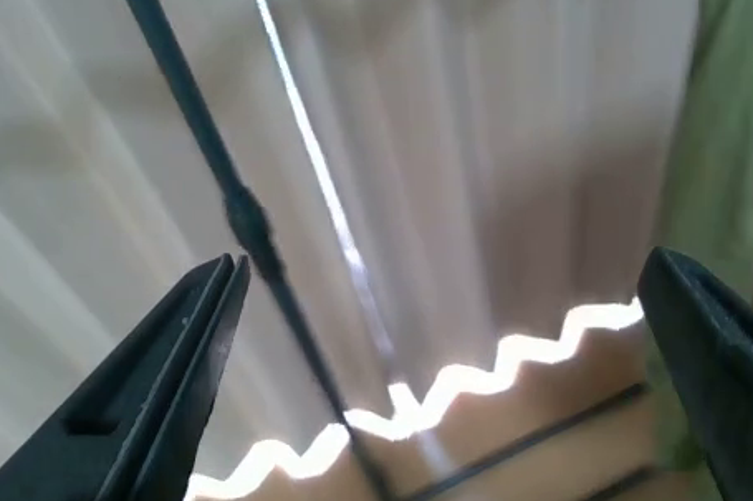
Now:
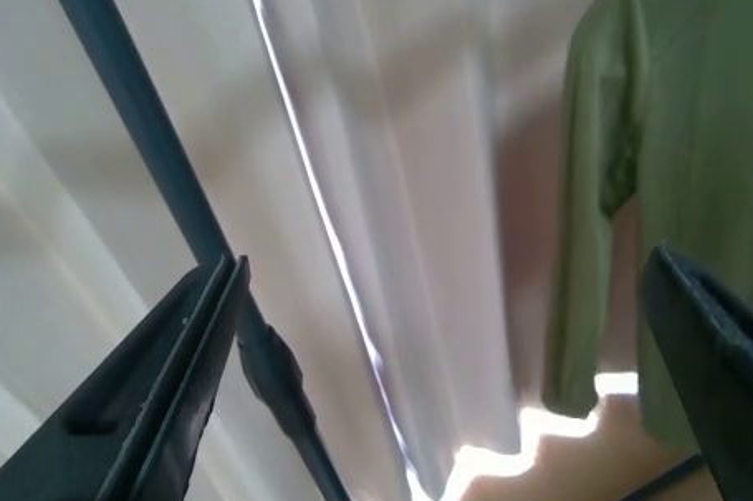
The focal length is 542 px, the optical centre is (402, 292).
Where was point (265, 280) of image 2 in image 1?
[260, 184]
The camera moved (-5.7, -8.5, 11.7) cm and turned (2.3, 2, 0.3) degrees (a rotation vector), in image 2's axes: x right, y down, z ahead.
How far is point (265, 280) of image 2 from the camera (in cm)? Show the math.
Match in image 1: (260, 184)
Lens distortion: small
With the camera's turn undone = (260, 184) rotated by (-2.3, -2, -0.3) degrees = (240, 206)
Shift in y = 206 - 280 = -74 px
Pixels from centre = 206 - 292 = -86 px
Depth = (focal length * move down - pixels from centre * move ahead) / shift = (542 * (-8.5) - (-86) * 11.7) / (-74) = (-4607 - (-1006.2)) / (-74) = -3600.8 / (-74) = 48.7 cm
